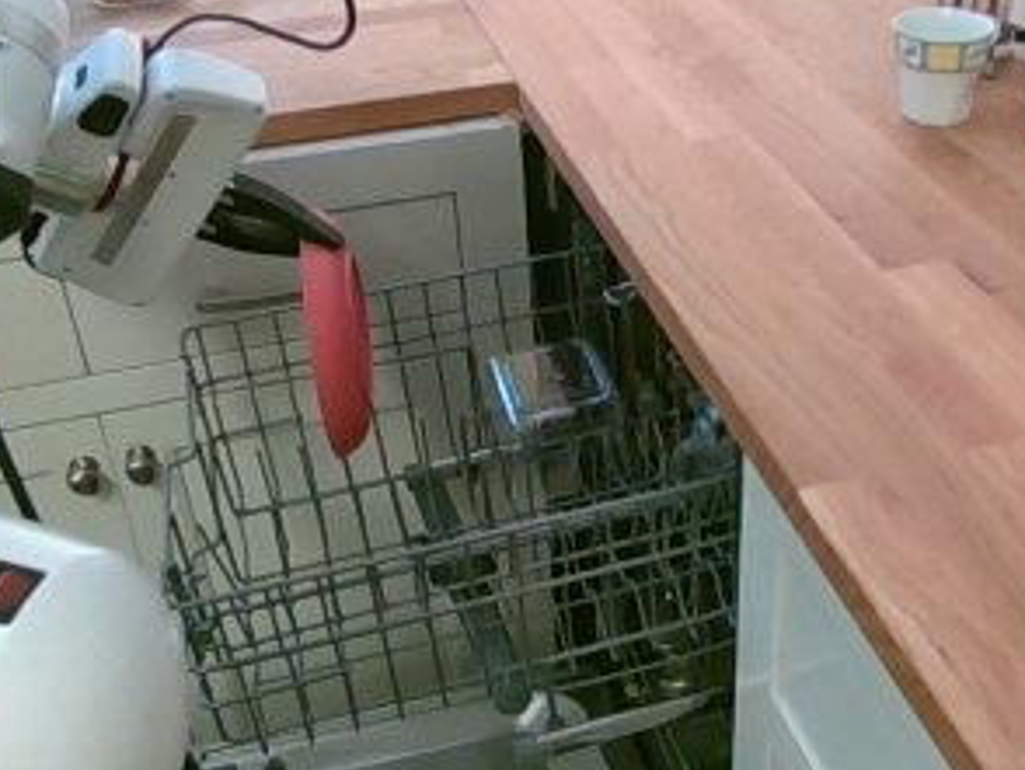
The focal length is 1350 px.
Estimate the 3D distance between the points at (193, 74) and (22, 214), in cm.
16.7
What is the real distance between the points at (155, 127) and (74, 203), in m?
0.07
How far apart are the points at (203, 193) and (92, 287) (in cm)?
11.6
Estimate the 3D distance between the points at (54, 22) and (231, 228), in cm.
21.3
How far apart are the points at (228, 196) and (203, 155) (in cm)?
4.5
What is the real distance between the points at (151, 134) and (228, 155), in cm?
5.0
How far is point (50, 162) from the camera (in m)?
0.85
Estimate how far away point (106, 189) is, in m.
0.89
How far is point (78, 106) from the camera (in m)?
0.84
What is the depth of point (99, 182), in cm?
88.2
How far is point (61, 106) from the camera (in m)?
0.85
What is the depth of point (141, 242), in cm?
94.0
